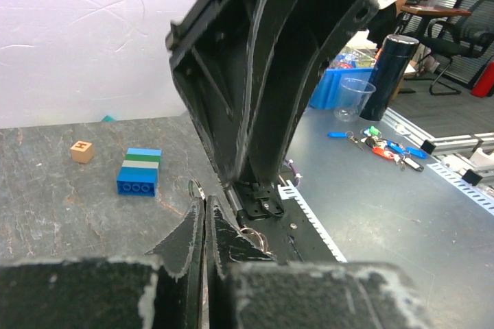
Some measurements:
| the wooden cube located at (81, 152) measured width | 5 centimeters |
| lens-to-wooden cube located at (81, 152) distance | 56 centimeters |
